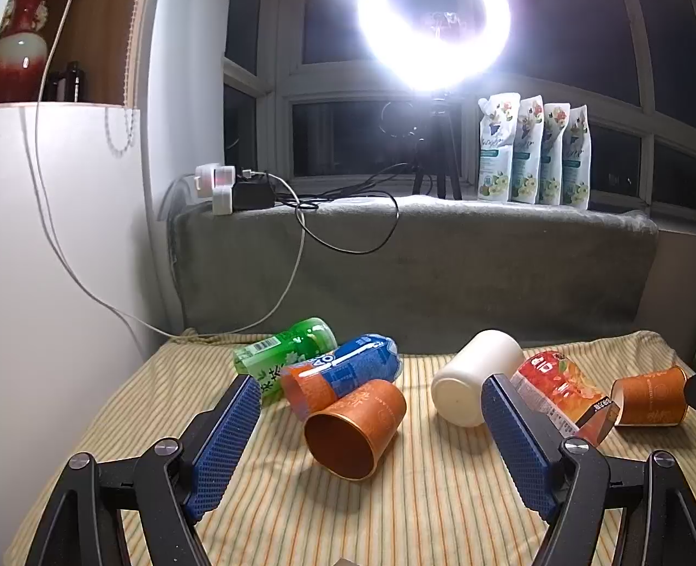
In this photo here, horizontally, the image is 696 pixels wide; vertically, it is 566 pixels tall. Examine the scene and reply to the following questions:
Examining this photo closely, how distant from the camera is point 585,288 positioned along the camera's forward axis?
0.457 meters

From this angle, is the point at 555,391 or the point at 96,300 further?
the point at 96,300

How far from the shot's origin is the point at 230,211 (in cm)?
47.8

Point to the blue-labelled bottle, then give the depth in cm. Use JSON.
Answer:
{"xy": [343, 374], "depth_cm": 33.2}

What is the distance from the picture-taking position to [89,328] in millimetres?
367

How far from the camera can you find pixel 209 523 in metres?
0.207

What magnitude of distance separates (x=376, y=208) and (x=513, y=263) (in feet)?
0.723

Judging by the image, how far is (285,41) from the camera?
3.300 ft

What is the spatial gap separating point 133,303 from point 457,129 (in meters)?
1.143

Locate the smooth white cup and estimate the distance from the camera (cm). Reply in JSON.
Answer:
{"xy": [474, 381], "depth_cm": 28.6}

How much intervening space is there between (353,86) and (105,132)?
0.939 meters

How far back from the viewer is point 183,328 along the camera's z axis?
0.554 meters

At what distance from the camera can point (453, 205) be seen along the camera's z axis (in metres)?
0.454

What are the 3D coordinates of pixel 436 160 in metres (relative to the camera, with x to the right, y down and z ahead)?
(0.141, -0.200, 0.508)

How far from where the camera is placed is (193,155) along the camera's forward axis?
620 millimetres

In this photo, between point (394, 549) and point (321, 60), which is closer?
point (394, 549)

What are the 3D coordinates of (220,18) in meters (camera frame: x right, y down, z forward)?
(-0.332, -0.655, 0.598)

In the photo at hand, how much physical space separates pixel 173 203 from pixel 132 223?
11.2 cm

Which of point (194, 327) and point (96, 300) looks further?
point (194, 327)
